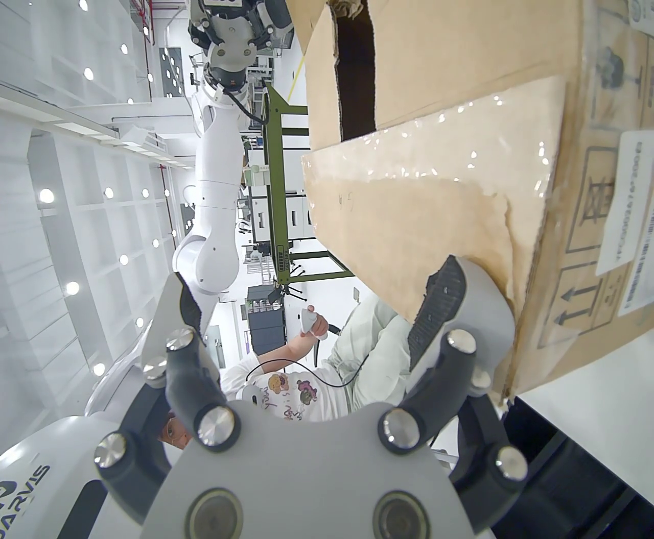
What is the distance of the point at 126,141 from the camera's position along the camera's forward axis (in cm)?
478.2

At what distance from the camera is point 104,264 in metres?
4.598

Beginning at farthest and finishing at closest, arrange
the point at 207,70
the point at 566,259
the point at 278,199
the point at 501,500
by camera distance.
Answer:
1. the point at 278,199
2. the point at 207,70
3. the point at 566,259
4. the point at 501,500

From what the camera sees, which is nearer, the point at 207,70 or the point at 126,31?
the point at 207,70

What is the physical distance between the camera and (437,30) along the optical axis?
9.2 centimetres

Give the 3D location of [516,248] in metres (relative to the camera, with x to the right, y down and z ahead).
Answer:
(0.066, -0.004, 0.077)

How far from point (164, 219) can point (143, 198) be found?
2.803 feet

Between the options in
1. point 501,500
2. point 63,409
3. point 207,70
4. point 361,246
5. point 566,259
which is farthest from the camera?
point 63,409

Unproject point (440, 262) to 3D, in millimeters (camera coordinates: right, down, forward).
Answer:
(59, 1, 114)

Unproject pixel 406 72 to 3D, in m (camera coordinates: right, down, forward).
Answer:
(0.044, -0.092, 0.114)

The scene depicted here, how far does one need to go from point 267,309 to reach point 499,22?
557.9cm

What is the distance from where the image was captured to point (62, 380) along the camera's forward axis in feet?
12.358

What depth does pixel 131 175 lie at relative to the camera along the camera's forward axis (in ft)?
18.064

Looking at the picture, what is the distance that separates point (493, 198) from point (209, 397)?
11.0 centimetres

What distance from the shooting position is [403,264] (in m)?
0.146

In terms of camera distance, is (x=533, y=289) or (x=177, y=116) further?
(x=177, y=116)

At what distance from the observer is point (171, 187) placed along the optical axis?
6725 mm

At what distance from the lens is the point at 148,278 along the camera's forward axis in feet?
19.261

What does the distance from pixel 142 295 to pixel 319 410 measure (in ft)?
21.002

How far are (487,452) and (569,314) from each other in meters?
0.060

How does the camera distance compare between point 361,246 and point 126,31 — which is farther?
point 126,31

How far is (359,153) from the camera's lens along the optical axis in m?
0.174

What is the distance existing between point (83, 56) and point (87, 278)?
3.914m
